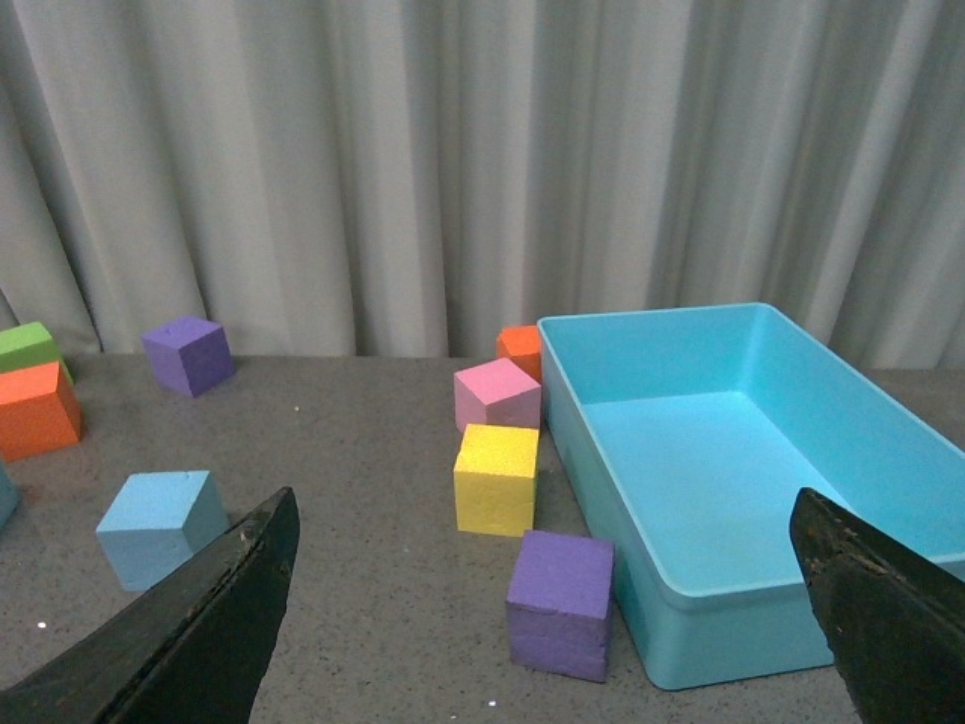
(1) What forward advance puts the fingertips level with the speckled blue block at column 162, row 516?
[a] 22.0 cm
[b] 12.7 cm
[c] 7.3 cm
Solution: [a] 22.0 cm
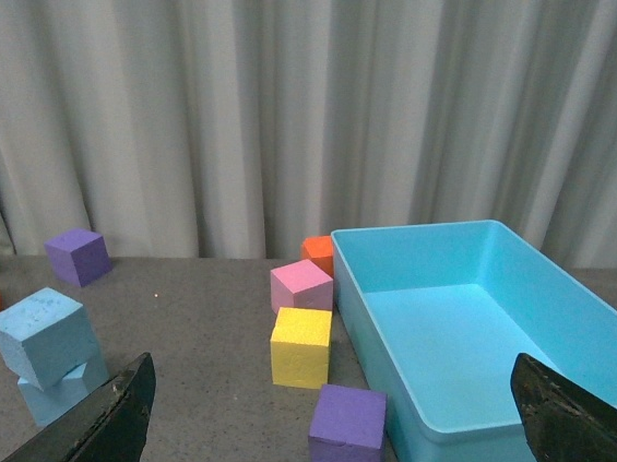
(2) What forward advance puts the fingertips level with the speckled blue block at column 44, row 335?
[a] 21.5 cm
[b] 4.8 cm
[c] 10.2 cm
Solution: [a] 21.5 cm
